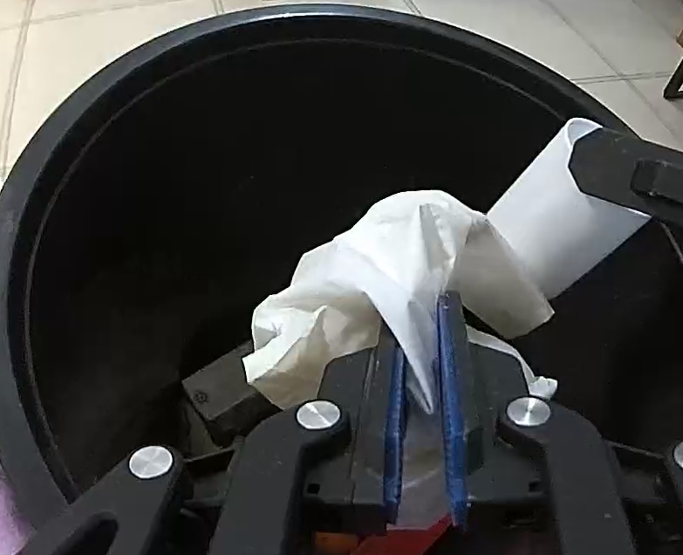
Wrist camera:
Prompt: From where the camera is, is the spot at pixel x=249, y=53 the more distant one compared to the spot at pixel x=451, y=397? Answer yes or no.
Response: Yes

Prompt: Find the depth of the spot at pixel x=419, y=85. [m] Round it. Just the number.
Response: 0.26

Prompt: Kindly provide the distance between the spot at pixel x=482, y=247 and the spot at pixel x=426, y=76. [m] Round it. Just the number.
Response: 0.15

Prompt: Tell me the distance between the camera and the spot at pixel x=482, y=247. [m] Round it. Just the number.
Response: 0.13

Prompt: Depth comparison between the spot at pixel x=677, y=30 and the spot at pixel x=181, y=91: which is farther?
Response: spot at pixel x=677, y=30

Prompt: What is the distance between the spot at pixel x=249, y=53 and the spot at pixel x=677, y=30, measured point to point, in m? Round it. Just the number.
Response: 2.68

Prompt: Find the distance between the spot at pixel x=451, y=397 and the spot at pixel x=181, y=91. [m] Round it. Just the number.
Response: 0.17

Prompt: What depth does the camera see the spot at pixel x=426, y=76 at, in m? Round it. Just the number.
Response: 0.25

